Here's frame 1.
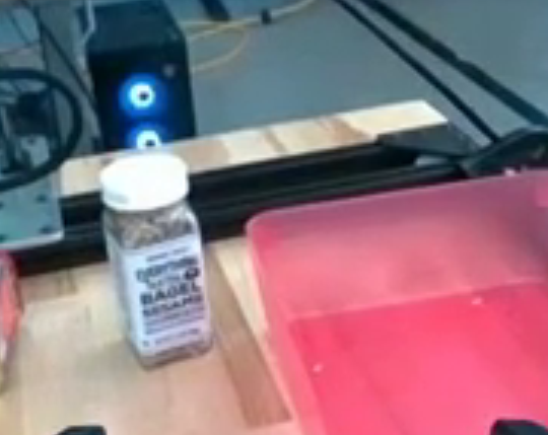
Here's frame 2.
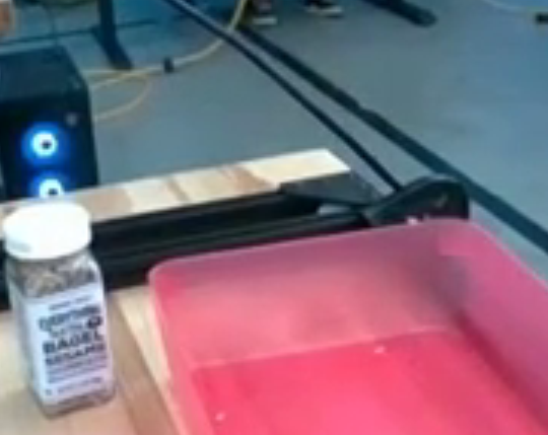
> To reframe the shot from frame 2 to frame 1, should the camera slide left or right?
left
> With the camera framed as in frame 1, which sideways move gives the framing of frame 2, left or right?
right
